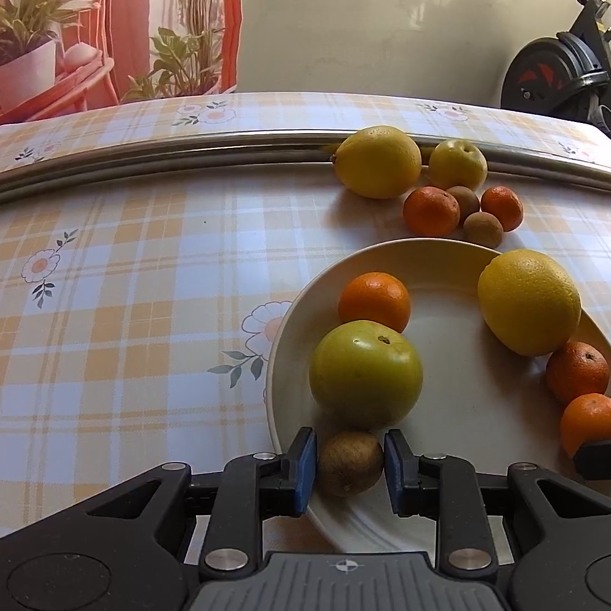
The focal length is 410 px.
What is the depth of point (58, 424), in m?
0.168
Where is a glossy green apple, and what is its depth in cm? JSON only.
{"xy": [365, 374], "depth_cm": 14.8}
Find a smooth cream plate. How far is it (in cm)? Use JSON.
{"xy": [475, 408], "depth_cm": 20.4}
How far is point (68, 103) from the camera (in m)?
0.509
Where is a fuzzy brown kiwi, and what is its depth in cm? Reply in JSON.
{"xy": [349, 463], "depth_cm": 13.8}
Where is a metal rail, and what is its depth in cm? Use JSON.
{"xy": [134, 157], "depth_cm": 26.5}
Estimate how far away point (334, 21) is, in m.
1.044
